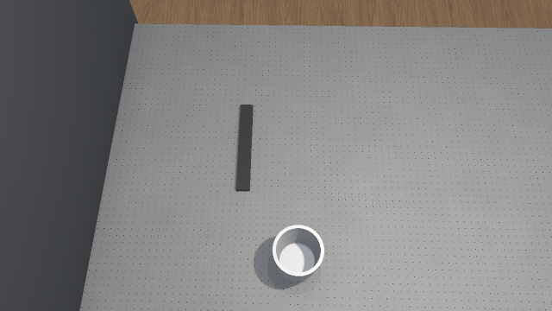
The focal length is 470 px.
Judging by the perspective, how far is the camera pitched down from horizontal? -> 64 deg
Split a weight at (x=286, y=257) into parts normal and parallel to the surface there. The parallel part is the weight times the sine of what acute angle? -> 0 deg
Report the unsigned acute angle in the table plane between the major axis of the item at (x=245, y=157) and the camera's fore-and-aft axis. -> 2 deg
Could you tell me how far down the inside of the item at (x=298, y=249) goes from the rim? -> 5 cm
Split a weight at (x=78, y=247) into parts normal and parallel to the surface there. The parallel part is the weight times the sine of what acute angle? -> 90 deg
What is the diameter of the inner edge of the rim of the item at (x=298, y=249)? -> 5 cm
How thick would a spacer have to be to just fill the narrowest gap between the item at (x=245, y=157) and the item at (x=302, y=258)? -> 8 cm
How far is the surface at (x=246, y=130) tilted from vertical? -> 90 deg
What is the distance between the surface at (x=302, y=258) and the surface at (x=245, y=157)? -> 14 cm
